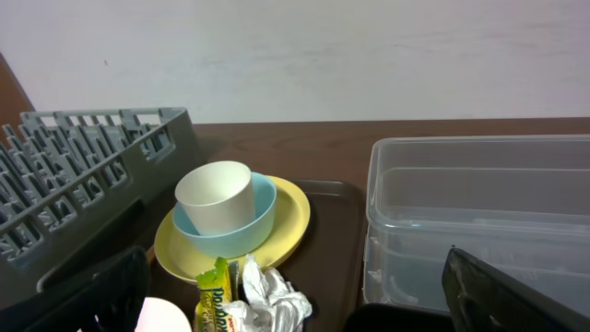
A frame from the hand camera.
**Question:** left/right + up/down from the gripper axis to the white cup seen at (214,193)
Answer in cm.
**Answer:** 8.5 centimeters left and 9.0 centimeters down.

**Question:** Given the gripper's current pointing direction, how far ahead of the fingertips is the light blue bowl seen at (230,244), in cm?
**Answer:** 17.0 centimeters.

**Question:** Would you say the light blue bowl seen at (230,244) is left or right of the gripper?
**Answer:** Left.

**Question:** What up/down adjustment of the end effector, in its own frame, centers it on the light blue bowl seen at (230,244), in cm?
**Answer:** 12.9 centimeters down.

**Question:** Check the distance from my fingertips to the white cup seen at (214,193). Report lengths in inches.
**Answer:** 9.5 inches.

